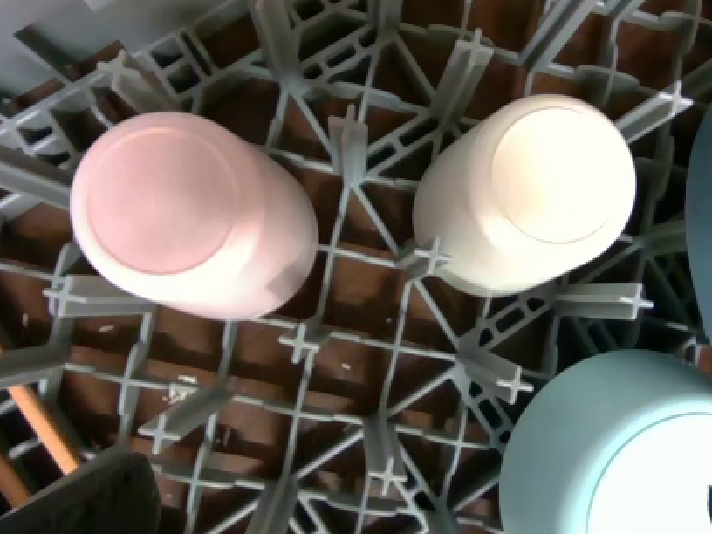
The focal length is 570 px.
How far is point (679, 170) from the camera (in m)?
0.27
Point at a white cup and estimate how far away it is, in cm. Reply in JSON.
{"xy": [192, 215], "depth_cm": 16.6}
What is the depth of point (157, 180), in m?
0.17
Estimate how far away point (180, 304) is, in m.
0.18
